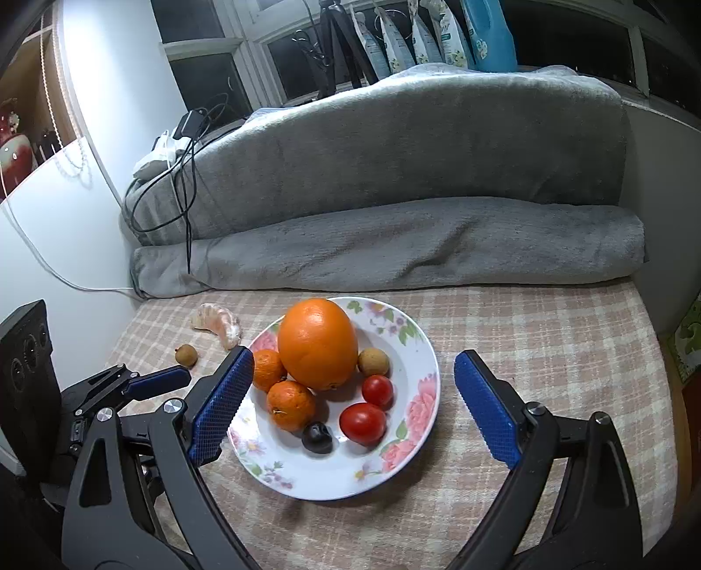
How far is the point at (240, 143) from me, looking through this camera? Around 0.275m
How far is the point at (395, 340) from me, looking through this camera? Around 0.218m
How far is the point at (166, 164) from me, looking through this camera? Around 0.367m
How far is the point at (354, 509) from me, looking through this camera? Around 0.138m
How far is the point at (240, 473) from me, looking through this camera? Around 0.174m
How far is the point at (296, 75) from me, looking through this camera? Around 0.863m
